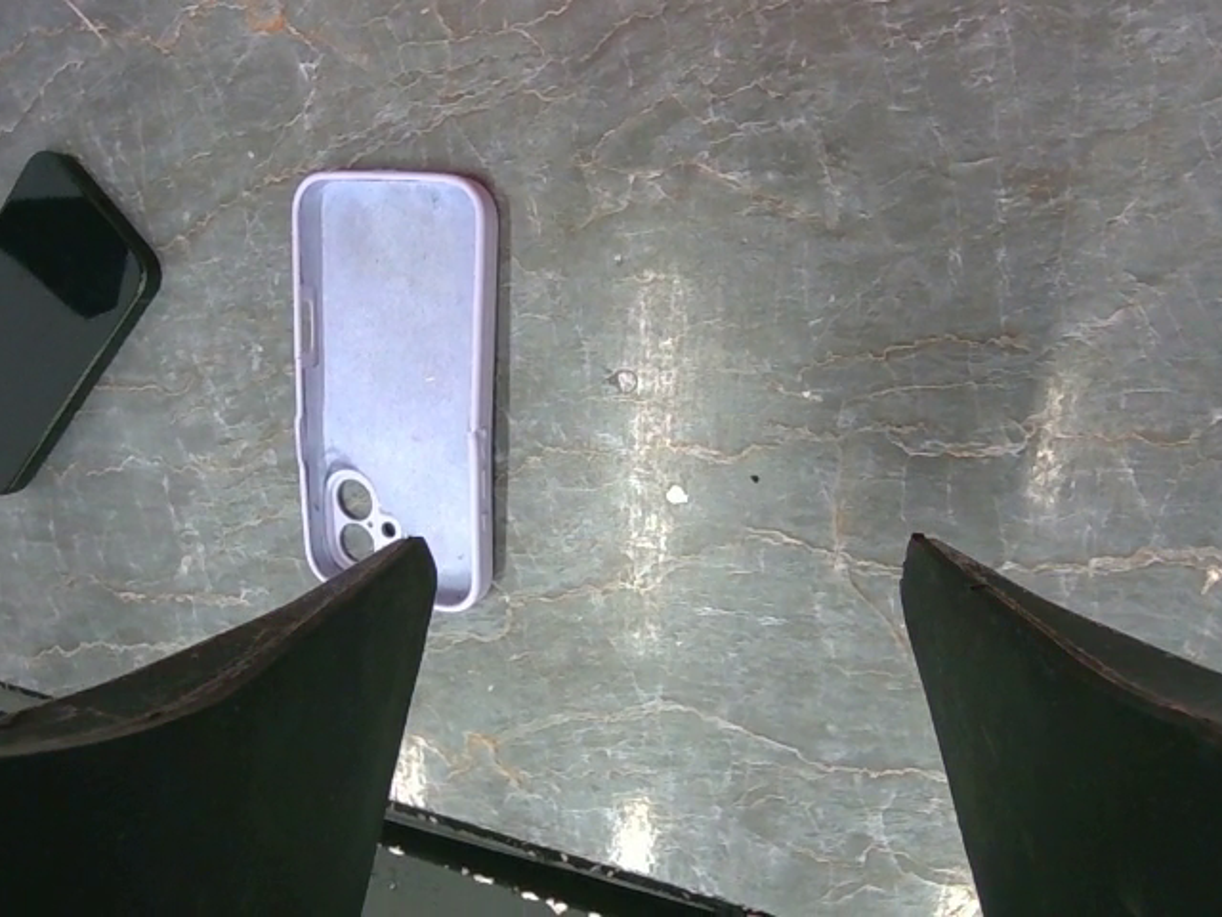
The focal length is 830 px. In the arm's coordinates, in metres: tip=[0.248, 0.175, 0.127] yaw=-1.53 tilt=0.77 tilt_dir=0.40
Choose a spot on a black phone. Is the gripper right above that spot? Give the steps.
Black phone: at (63, 272)
Going straight down, the gripper lands at: (788, 453)
Error right in the image ≈ -0.291 m
Error up in the image ≈ 0.062 m
Image right, in the arm's axes = (cos(yaw), sin(yaw)) = (cos(-1.53), sin(-1.53)) = (0.041, -0.999)
Image up, in the arm's axes = (-sin(yaw), cos(yaw)) = (0.999, 0.041)
Move = error right × image right + error up × image up = -0.291 × (0.041, -0.999) + 0.062 × (0.999, 0.041) = (0.050, 0.293) m
Goal = tip + move = (0.248, 0.175) + (0.050, 0.293) = (0.298, 0.468) m
Distance to move = √(0.050² + 0.293²) = 0.297 m
Lined up (within 0.02 m)? 0.297 ≥ 0.02, so no
